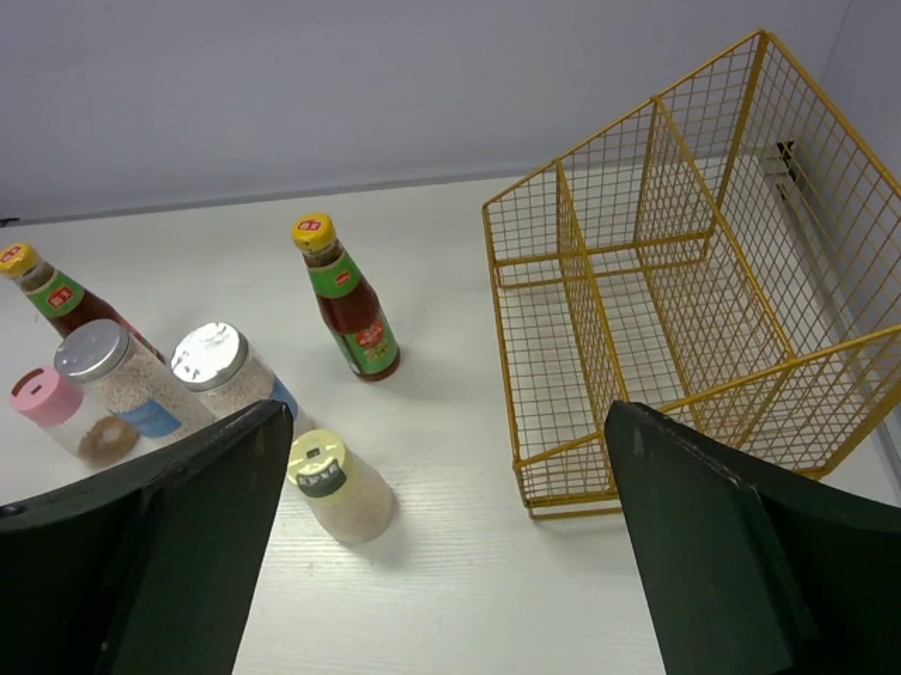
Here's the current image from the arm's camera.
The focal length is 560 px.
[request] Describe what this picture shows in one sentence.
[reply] Two dark gripper fingers reach over a white surface holding several lidded jars, two bottles of dark red sauce with yellow caps, and a gold wire rack with compartments.
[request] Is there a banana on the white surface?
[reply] No, there isn't.
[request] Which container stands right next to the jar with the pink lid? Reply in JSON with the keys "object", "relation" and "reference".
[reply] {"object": "silver-lidded jar", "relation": "next to", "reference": "pink-lidded jar"}
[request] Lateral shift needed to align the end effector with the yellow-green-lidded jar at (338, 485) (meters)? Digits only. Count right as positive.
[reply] -0.076
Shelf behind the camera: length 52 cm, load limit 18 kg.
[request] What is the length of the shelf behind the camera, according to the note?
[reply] 52 cm
